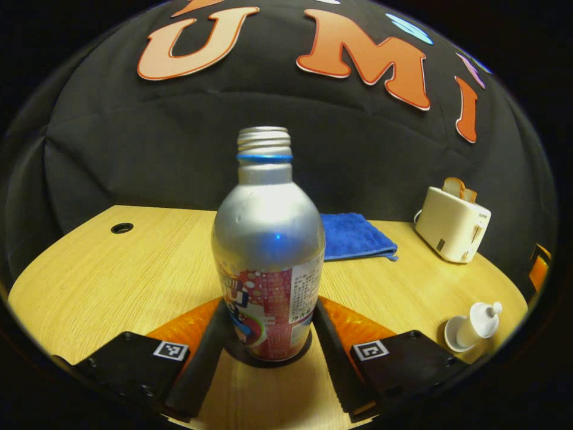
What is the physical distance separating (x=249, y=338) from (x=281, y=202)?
11.4cm

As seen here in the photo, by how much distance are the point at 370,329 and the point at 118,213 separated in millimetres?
616

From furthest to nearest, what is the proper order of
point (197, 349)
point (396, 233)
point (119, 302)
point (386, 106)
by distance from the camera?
point (396, 233) → point (386, 106) → point (119, 302) → point (197, 349)

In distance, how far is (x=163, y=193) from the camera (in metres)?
0.446

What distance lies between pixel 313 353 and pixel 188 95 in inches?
22.99

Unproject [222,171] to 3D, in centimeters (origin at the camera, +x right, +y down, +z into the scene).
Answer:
(-15.9, -12.6, 44.9)

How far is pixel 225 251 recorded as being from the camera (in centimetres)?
9.1

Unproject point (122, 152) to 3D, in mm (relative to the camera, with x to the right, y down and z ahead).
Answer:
(-441, -200, 351)

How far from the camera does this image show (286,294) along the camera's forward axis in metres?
0.094

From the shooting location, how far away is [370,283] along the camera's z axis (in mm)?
290

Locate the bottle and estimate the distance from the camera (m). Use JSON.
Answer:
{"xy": [268, 263], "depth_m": 0.086}

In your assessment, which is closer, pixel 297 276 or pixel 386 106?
pixel 297 276

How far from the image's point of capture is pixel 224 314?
0.114m

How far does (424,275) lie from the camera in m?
0.328

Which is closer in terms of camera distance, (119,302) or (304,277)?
(304,277)

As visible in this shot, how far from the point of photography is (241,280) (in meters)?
0.092

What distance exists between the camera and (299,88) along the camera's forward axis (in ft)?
1.141

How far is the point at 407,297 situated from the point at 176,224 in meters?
0.518

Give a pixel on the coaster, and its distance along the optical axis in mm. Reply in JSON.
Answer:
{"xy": [270, 360], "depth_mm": 125}
